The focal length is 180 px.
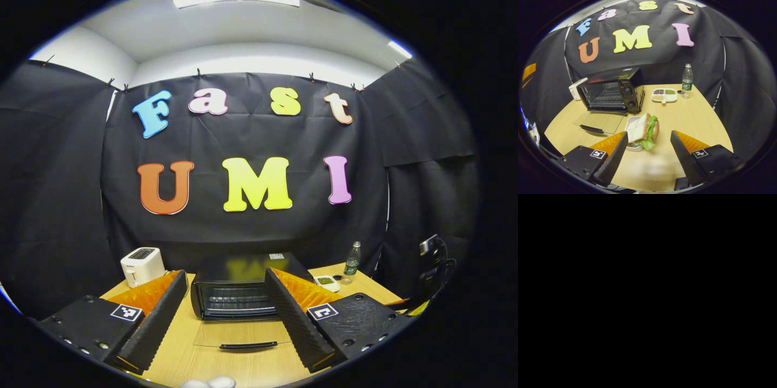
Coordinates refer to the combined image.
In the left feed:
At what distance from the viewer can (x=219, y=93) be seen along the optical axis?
775 millimetres

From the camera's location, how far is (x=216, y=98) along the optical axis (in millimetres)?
774

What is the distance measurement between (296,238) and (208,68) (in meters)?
1.275

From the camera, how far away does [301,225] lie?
78.7 cm

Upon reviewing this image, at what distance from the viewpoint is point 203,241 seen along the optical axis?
706 millimetres

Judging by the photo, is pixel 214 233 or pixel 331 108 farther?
pixel 331 108

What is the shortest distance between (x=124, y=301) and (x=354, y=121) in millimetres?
1194

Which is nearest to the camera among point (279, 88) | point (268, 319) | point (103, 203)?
point (268, 319)

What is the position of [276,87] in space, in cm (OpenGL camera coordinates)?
(13.9, 70.9, -82.7)

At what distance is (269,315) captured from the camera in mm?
370

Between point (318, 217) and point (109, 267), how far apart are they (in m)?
1.124

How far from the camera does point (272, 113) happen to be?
0.811 meters

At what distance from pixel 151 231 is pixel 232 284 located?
0.546m

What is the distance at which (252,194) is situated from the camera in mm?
769

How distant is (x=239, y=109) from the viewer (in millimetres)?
791

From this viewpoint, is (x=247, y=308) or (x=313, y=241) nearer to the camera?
(x=247, y=308)

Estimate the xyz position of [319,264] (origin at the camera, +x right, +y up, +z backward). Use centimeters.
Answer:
(33.8, -41.5, -81.2)
